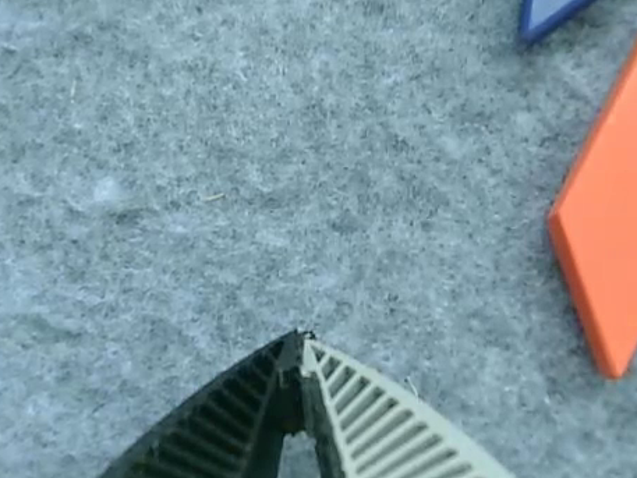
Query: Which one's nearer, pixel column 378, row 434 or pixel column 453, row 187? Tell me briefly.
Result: I'd say pixel column 378, row 434.
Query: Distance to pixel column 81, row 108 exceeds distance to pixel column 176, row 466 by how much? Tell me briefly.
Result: It's 2.1 inches deeper.
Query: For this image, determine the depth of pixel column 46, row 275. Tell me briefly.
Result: The depth is 5.5 inches.
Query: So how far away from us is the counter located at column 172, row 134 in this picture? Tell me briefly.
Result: I'd estimate 5.6 inches.
